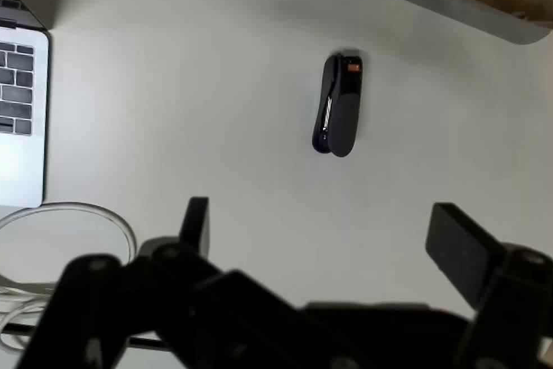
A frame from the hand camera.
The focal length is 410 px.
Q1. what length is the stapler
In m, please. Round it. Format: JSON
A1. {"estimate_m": 0.12}

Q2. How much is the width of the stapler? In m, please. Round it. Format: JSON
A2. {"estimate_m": 0.05}

